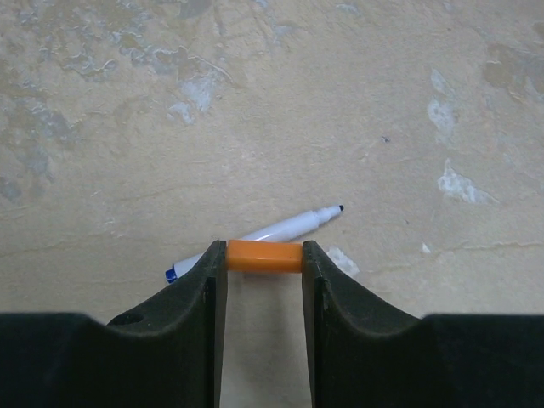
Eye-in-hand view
Prompt: Which is farther from the spot the photo was taken from, pixel column 42, row 167 or the orange cap at column 264, row 256?
Response: pixel column 42, row 167

Prompt: distance from camera to the blue pen at column 289, row 228? Use cm.
Response: 16.8 cm

Prompt: What distance is pixel column 285, row 53 from the camera at? Use cm.
Response: 18.9 cm

Prompt: What's the z-distance of pixel column 374, row 161 from the camera? Use cm.
Response: 17.7 cm

Prompt: What's the 3D distance the blue pen at column 289, row 228 to pixel column 42, row 167? Use cm.
Response: 12.5 cm

Prompt: How far into the scene is pixel column 369, row 123, counting from the camera? Use cm.
Response: 18.1 cm

Prompt: Estimate how far from the lens pixel column 522, row 138 is. Use cm.
Response: 17.8 cm

